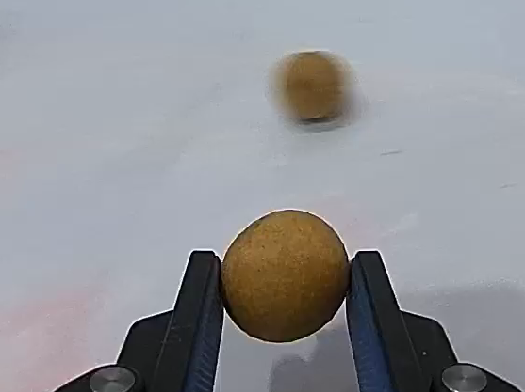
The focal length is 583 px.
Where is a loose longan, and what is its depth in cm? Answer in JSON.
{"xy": [314, 84], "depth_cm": 19.7}
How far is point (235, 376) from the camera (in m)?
0.150
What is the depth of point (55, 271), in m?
0.184
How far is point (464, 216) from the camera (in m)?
0.172
